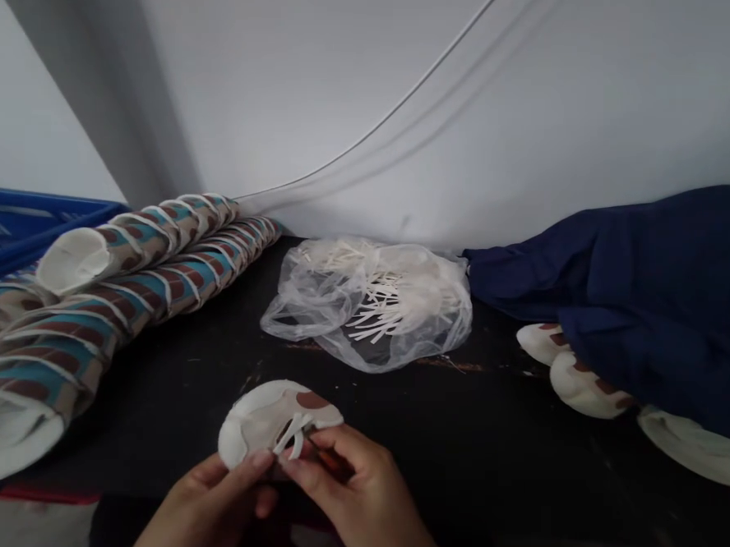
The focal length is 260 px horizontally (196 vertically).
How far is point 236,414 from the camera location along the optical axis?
20.4cm

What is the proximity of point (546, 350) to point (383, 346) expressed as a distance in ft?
0.854

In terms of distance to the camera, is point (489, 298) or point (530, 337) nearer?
point (530, 337)

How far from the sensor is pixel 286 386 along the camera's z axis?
24.3 centimetres

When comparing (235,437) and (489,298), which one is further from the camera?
(489,298)

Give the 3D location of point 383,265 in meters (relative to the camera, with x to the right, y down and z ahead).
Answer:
(0.035, -0.021, 0.505)

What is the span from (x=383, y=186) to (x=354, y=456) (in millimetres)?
575

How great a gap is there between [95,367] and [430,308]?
0.457 m

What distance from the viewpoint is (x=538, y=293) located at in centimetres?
49.9

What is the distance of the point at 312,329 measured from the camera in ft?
1.274

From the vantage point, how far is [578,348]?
0.353 metres

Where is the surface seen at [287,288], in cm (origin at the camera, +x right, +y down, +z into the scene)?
(-13.5, 3.5, 43.8)

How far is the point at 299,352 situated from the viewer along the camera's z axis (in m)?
0.365

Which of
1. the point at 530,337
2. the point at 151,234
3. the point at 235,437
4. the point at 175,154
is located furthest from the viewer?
the point at 175,154

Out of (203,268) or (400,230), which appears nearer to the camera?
(203,268)

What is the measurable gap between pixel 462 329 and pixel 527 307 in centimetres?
18.0

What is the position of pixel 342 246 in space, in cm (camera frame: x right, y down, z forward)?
(-4.9, -7.6, 56.0)

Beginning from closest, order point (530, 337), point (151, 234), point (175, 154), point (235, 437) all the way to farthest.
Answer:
1. point (235, 437)
2. point (151, 234)
3. point (530, 337)
4. point (175, 154)

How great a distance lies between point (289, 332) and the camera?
15.02 inches

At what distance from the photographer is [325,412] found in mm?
238

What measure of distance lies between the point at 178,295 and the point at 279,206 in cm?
36.0

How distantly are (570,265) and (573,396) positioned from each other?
0.913ft

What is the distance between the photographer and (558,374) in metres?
0.355
